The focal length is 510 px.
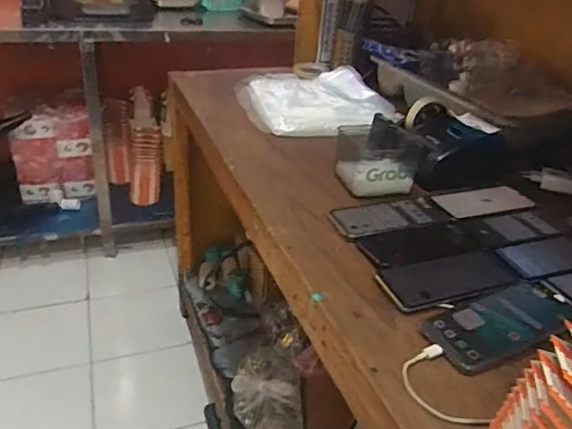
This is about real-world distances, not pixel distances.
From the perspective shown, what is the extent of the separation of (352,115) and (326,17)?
1.504 feet

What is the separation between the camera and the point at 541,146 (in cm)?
94.5

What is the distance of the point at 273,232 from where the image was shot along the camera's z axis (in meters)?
0.719

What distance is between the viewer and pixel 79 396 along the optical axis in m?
1.427

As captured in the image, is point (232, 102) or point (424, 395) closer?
point (424, 395)

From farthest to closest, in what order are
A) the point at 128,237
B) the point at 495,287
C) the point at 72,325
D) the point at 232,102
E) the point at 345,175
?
the point at 128,237, the point at 72,325, the point at 232,102, the point at 345,175, the point at 495,287

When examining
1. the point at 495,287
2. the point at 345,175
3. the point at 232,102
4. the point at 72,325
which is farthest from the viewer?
the point at 72,325

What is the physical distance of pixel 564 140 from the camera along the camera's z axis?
95.0cm

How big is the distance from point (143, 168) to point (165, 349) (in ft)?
2.381

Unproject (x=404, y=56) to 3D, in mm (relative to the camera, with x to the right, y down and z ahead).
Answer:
(264, -352, 1145)

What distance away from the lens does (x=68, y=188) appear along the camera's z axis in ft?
6.469

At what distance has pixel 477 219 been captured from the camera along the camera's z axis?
2.493 feet

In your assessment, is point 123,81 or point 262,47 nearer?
point 262,47

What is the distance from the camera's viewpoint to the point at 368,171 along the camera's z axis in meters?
0.795

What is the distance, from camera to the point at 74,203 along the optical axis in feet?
6.576

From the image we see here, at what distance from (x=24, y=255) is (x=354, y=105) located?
1413 mm

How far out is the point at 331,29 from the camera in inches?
54.13

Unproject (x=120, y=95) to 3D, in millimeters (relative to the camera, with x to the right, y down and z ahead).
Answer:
(-690, -496, 2144)

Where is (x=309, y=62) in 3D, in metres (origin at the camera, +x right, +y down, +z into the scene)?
(0.065, -0.422, 1.424)

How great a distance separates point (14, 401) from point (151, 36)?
1.181 metres

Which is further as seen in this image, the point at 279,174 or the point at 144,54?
the point at 144,54

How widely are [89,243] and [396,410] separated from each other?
5.706 ft

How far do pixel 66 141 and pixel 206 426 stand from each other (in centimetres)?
116.4
